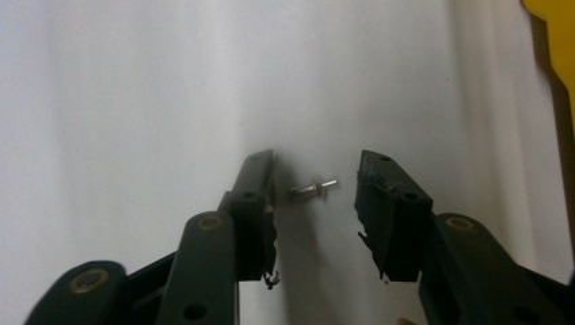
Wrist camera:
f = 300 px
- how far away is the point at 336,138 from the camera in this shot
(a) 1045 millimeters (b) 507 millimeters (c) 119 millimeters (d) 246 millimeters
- (c) 119 millimeters
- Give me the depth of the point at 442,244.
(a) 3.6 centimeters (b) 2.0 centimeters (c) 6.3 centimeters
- (c) 6.3 centimeters
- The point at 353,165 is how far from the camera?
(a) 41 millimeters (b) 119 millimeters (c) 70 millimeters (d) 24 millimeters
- (b) 119 millimeters
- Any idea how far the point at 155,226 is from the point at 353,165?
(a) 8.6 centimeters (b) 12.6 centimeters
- (a) 8.6 centimeters
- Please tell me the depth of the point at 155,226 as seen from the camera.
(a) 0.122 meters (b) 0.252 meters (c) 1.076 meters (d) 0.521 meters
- (a) 0.122 meters
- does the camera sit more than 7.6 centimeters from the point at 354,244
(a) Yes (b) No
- (a) Yes
